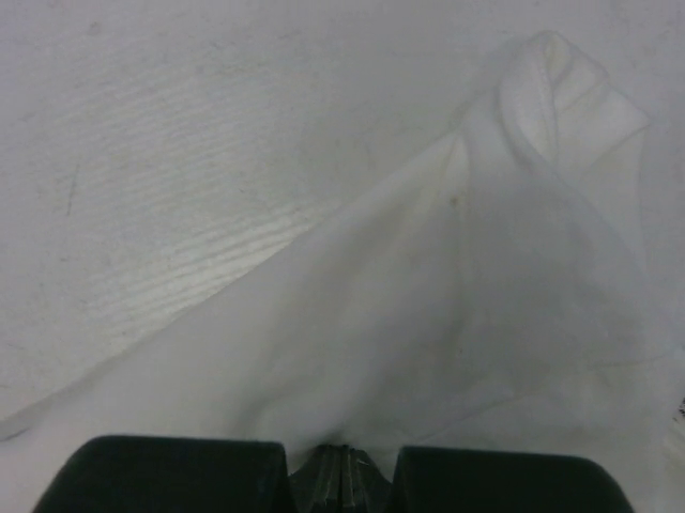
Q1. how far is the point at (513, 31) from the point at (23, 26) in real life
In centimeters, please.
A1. 15.4 cm

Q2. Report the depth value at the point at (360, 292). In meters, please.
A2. 0.139 m

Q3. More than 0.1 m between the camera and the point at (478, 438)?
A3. yes

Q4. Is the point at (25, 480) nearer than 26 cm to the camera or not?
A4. yes

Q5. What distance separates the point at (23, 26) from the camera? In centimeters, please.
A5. 12.9 cm

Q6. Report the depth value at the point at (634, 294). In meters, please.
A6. 0.143 m

